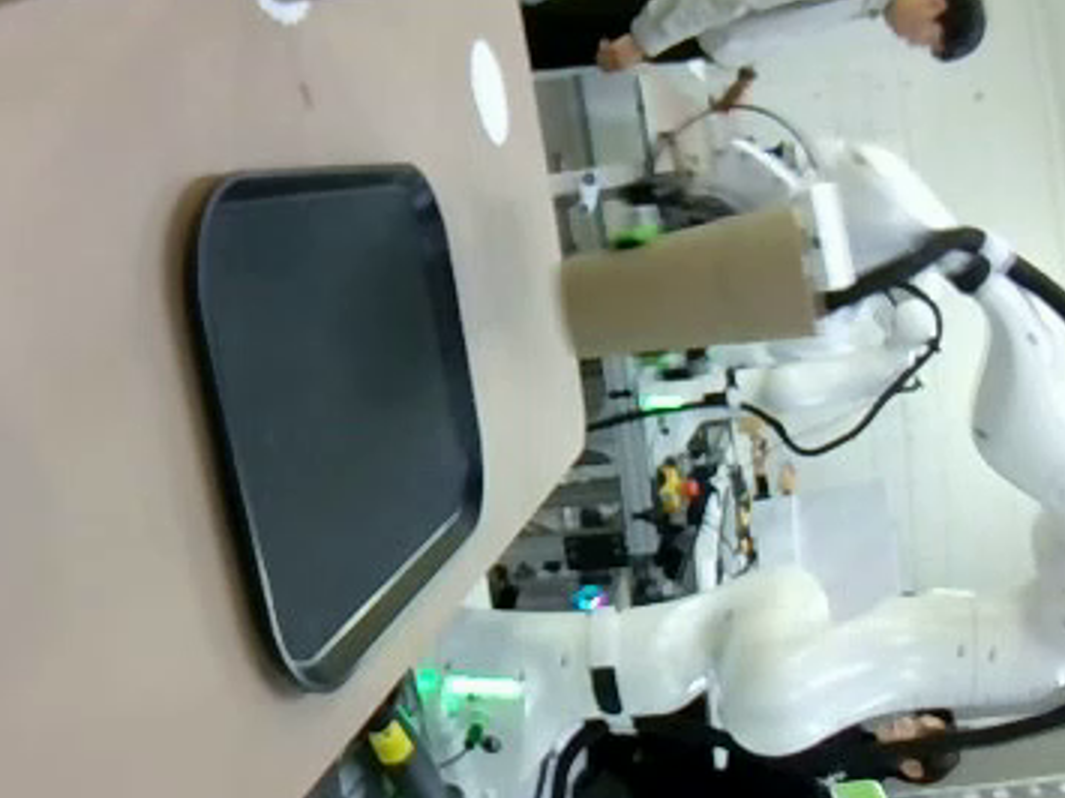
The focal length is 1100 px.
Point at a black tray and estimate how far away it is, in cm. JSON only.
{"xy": [334, 370], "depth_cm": 61.4}
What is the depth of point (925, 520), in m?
4.763
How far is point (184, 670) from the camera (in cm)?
45.0
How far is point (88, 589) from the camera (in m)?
0.397
